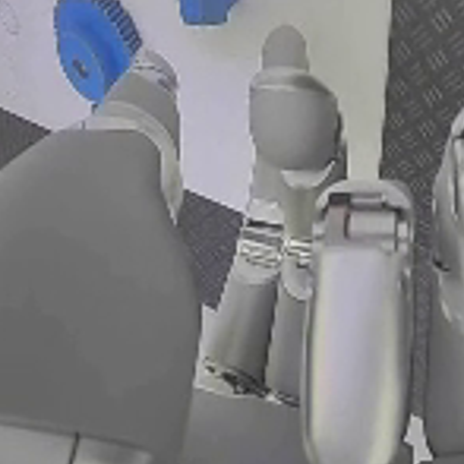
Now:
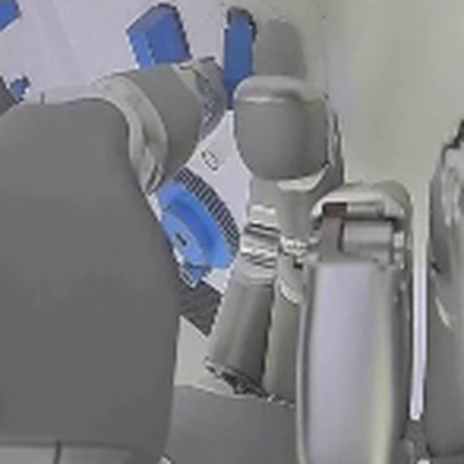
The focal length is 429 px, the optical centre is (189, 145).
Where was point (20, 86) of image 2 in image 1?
out of view
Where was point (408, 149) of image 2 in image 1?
out of view
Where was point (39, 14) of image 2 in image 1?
out of view
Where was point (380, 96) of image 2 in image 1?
out of view
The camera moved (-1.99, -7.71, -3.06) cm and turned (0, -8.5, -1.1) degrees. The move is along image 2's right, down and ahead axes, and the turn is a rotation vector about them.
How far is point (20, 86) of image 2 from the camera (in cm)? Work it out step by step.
Match in image 1: out of view, so can't triangulate
Depth ~ 32.7 cm
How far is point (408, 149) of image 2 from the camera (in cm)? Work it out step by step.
Match in image 1: out of view, so can't triangulate
Depth ~ 12.5 cm
